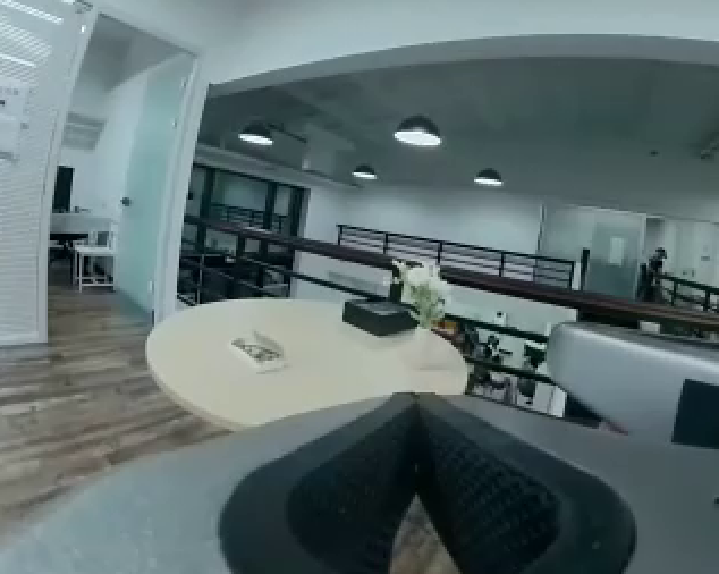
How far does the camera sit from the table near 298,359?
Approximately 98 centimeters
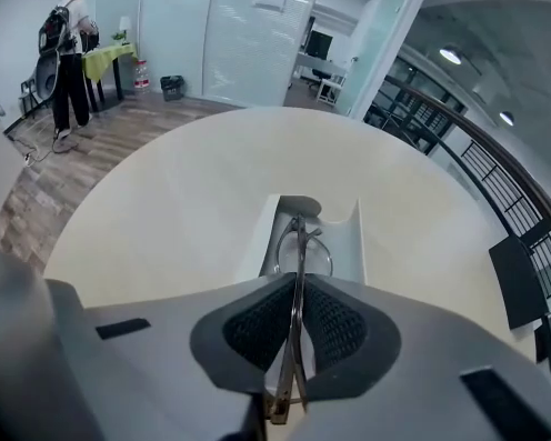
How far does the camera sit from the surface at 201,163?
Approximately 21 centimeters
